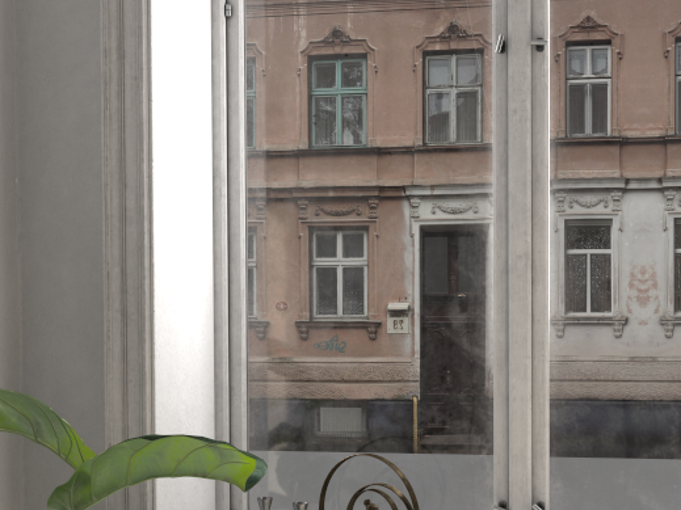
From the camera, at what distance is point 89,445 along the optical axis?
2.99 metres

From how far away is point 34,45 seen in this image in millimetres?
3049

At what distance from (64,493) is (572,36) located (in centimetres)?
184

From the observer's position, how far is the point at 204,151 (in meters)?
3.35

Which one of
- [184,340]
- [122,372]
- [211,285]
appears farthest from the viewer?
[211,285]

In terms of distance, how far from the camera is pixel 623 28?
3225 millimetres

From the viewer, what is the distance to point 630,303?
3.20 metres

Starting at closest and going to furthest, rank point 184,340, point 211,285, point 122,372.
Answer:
point 122,372
point 184,340
point 211,285

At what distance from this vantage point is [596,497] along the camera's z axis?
320cm

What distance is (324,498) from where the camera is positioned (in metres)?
3.27

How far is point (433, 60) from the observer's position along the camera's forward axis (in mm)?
3339

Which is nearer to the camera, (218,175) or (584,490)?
(584,490)

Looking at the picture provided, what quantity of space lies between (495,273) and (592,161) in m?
0.41

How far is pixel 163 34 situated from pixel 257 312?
851 mm

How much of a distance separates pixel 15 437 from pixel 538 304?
1.44m

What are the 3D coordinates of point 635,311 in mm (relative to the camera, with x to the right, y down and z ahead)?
(822, 156, 3195)

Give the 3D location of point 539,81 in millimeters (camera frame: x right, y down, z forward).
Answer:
(558, -483, 3251)

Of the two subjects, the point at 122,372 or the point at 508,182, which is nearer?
the point at 122,372

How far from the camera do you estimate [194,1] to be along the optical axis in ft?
10.8

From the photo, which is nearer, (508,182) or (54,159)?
(54,159)

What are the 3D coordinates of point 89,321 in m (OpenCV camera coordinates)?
(-0.64, 0.17, 3.00)

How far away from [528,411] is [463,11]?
115 centimetres

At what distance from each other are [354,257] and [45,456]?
3.33 ft
